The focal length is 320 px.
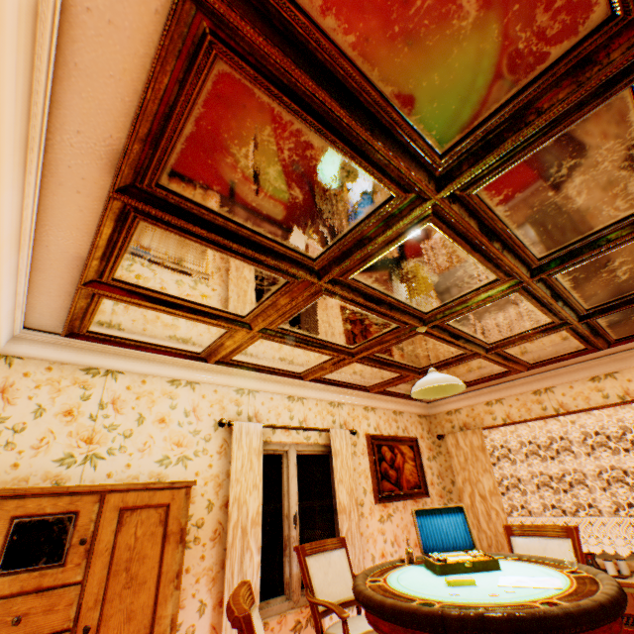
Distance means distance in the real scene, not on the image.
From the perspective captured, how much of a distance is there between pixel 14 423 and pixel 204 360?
5.35ft

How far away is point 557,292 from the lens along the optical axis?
9.50 ft

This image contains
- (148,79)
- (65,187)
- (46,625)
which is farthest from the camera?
(46,625)

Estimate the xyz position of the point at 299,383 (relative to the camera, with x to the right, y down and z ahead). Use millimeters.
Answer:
(-253, 977, 4633)

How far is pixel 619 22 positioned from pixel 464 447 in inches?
239

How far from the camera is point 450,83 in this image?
1316 mm

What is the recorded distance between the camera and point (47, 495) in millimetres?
2102

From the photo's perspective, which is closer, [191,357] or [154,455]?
[154,455]

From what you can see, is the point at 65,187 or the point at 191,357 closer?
the point at 65,187

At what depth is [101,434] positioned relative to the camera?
2963 mm

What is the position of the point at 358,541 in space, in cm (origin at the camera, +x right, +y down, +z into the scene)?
(54, 296, 418)

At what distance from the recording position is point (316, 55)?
119 cm

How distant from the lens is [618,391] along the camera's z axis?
4.57 metres

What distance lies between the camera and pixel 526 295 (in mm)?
2879

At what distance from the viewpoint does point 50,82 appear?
119 cm

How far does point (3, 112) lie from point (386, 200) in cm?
167

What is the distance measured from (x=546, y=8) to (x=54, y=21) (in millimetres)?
1678

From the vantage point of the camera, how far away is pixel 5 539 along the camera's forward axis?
6.24 ft

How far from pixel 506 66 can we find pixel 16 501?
138 inches

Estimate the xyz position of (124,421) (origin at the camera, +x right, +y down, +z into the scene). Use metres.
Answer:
(-1.90, 1.03, 3.12)

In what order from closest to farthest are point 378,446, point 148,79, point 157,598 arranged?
1. point 148,79
2. point 157,598
3. point 378,446

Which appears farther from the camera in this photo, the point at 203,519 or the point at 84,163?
the point at 203,519

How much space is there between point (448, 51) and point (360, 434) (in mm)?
4906
